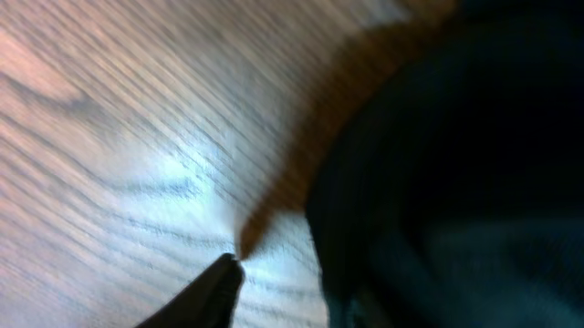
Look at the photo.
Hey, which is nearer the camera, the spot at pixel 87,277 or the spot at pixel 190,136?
spot at pixel 190,136
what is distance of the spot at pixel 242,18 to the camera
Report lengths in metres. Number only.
0.075
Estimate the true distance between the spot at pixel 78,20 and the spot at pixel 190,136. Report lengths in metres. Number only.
0.042
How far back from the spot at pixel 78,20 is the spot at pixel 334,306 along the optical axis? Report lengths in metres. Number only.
0.022
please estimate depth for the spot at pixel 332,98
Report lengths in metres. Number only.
0.080
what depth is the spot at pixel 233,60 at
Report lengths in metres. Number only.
0.079
